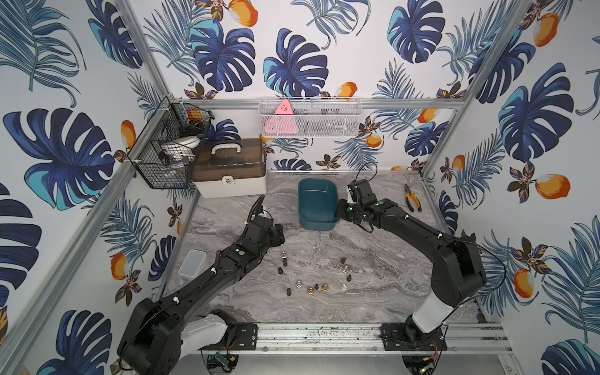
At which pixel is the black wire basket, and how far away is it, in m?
(165, 149), 0.816 m
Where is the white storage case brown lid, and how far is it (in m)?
(230, 167), 1.032 m
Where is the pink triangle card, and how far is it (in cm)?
(286, 126), 90.0 cm
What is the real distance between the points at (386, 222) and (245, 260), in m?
0.38
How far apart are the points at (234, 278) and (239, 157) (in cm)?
63.6
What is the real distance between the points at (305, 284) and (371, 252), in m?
0.30
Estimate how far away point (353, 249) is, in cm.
96.6
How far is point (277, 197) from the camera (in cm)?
113.5
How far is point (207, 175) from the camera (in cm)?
101.7
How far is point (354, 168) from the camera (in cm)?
127.5
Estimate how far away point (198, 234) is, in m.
1.01
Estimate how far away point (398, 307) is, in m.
0.82
